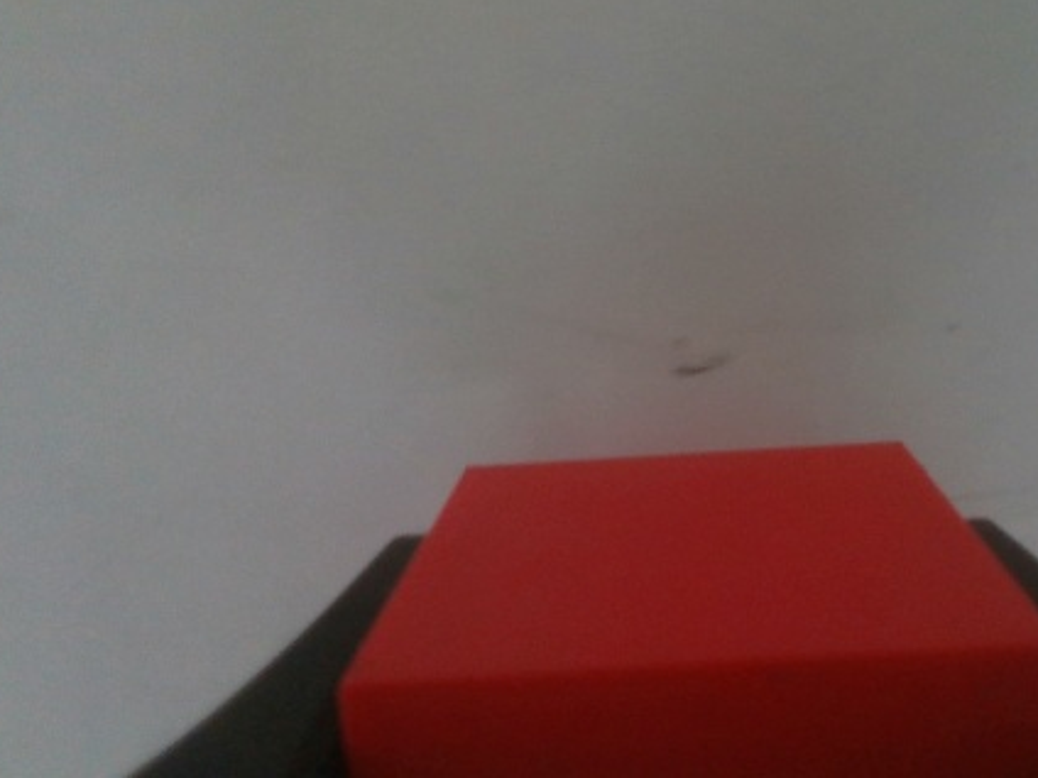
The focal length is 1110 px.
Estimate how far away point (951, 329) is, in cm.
14.9
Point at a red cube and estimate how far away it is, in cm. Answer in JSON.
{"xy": [703, 615], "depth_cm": 8.3}
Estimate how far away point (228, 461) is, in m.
0.139
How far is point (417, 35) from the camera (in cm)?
13.4
